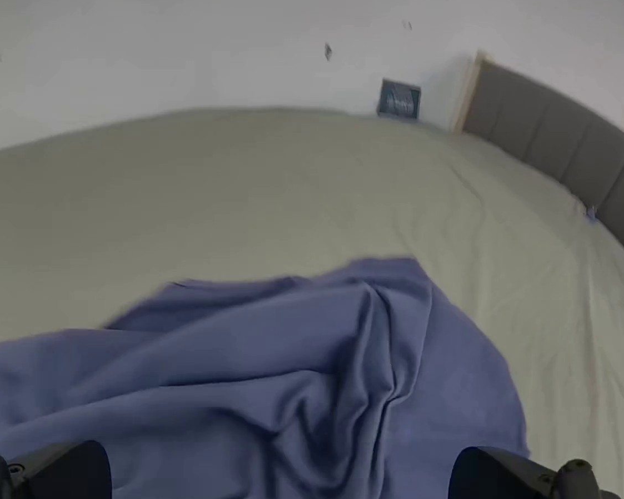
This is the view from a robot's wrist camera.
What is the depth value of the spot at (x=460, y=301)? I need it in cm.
Its depth is about 32.3 cm.

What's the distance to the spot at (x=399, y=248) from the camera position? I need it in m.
Its depth is about 0.375 m.

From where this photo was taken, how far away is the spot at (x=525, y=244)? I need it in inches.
The camera is 18.5 in from the spot at (x=525, y=244).

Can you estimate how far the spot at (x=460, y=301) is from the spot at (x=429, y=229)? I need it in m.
It's about 0.134 m.

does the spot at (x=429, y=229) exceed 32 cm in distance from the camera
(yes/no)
Yes

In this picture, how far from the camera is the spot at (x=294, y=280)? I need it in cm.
It's roughly 28.8 cm from the lens.

